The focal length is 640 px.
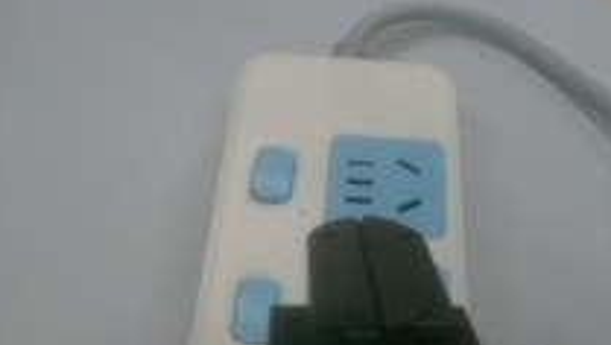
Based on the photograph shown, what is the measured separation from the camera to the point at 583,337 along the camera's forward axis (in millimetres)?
192

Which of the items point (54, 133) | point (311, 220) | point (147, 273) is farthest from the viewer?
point (54, 133)

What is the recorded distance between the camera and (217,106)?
0.240m

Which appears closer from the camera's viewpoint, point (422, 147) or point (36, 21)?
point (422, 147)

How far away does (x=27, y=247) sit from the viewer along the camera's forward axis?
20.4cm

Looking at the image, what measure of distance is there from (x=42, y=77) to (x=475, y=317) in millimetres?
180

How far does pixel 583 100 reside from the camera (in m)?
0.245

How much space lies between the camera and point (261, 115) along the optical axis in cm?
20.0

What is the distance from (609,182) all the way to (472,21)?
0.083 m

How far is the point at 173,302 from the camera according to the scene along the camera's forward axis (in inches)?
7.65

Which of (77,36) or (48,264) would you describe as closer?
(48,264)

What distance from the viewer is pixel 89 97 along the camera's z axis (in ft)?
0.788

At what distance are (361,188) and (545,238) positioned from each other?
72 mm

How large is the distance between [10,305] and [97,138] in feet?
0.219

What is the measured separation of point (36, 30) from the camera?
10.20 inches

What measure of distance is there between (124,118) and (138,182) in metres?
0.030

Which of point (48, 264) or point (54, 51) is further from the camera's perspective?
point (54, 51)

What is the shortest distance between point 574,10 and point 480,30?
0.047 metres

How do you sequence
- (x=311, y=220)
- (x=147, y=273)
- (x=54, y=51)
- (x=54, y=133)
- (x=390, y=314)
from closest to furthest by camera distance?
(x=390, y=314) < (x=311, y=220) < (x=147, y=273) < (x=54, y=133) < (x=54, y=51)

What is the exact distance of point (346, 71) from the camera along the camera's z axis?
21.1cm

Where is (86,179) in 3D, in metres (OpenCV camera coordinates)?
(-0.076, 0.003, 0.219)

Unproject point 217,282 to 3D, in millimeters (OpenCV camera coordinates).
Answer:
(-23, 29, 168)

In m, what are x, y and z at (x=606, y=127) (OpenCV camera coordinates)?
(0.112, -0.017, 0.239)
